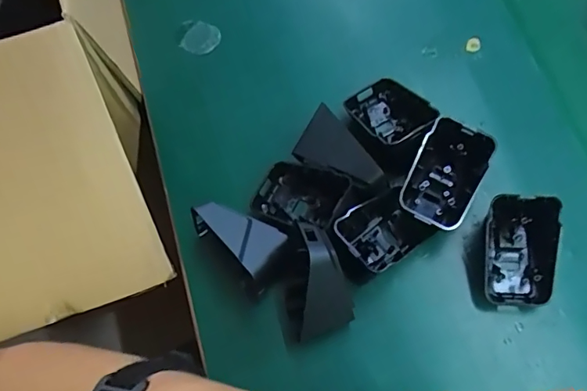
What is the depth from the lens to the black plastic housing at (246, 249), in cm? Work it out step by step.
Opposite edges: (192, 207), (265, 289)
Actual size across the view ~ 7.1 cm
Size in the image = sqrt((265 - 192)**2 + (289 - 207)**2) = 110 px
Focal length ~ 490 px
Distance = focal length * actual size / size in the image = 490 * 7.1 / 110 = 31.6 cm
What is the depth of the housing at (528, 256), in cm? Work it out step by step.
Opposite edges: (519, 195), (519, 306)
Actual size across the view ~ 7.1 cm
Size in the image = 306 - 195 = 111 px
Distance = focal length * actual size / size in the image = 490 * 7.1 / 111 = 31.3 cm
